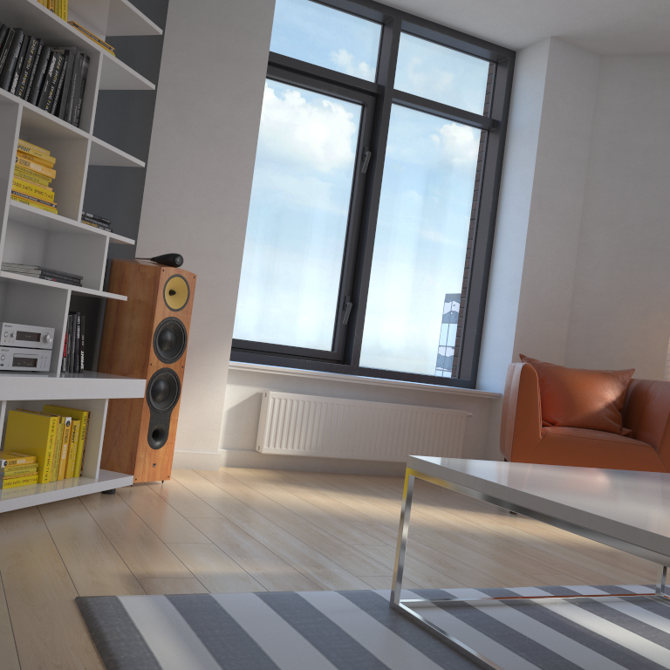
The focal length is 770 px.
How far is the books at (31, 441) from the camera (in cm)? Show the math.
Edges: (38, 412), (38, 482)
Actual size ≈ 27.3 cm
Size in pixels = 482 − 412 = 70 px
Distance = focal length × actual size ÷ size in pixels = 770 × 27.3 ÷ 70 = 300.3 cm
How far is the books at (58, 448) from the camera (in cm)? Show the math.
Edges: (65, 416), (55, 480)
Actual size ≈ 26.1 cm
Size in pixels = √((65 − 55)² + (480 − 416)²) = 65 px
Distance = focal length × actual size ÷ size in pixels = 770 × 26.1 ÷ 65 = 309.2 cm
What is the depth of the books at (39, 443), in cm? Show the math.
Edges: (39, 411), (39, 483)
Actual size ≈ 28.0 cm
Size in pixels = 483 − 411 = 72 px
Distance = focal length × actual size ÷ size in pixels = 770 × 28.0 ÷ 72 = 299.4 cm
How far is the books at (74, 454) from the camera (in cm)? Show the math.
Edges: (69, 407), (63, 477)
Actual size ≈ 29.3 cm
Size in pixels = √((69 − 63)² + (477 − 407)²) = 70 px
Distance = focal length × actual size ÷ size in pixels = 770 × 29.3 ÷ 70 = 322.3 cm
